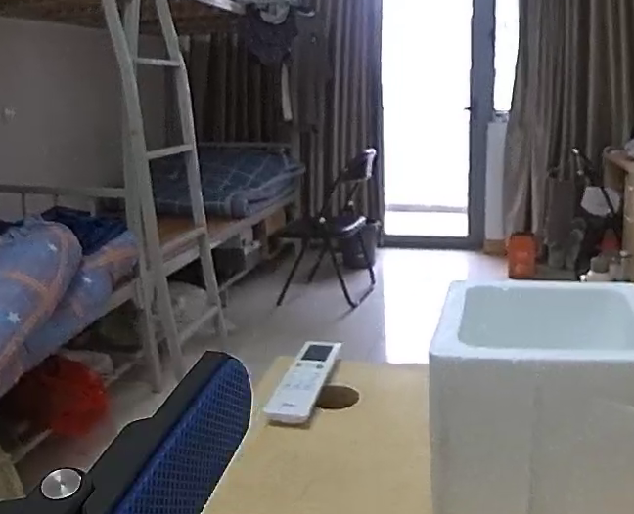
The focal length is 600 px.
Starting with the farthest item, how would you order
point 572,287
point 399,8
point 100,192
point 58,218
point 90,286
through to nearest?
point 399,8 → point 100,192 → point 58,218 → point 90,286 → point 572,287

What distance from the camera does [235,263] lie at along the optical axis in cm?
328.7

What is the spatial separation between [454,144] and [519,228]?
0.710m

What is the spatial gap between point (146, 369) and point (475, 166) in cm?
251.0

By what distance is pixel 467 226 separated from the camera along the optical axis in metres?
3.930

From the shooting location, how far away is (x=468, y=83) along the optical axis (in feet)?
12.218

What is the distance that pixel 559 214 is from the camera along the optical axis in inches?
127.74

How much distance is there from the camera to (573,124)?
339.3 centimetres

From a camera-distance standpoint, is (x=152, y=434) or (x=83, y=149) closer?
(x=152, y=434)

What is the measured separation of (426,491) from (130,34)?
5.968 ft

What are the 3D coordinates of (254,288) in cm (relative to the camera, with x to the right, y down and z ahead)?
(-34.6, 17.6, 331.6)

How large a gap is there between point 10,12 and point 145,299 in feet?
4.756

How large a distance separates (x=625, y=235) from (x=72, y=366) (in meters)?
2.569

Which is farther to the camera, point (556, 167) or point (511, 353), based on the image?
point (556, 167)

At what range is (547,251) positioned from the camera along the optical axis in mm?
3412

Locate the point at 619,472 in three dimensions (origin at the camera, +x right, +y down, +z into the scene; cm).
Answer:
(20.9, 16.6, 38.3)

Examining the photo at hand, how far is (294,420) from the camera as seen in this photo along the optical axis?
610 mm

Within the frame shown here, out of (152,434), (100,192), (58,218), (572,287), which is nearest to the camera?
(152,434)

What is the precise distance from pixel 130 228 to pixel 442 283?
6.114ft

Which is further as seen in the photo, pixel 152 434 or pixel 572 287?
pixel 572 287

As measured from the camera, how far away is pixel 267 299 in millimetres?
3159

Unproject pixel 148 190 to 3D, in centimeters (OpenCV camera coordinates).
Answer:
(-53.5, -19.0, 183.2)

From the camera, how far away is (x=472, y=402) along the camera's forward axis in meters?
0.399
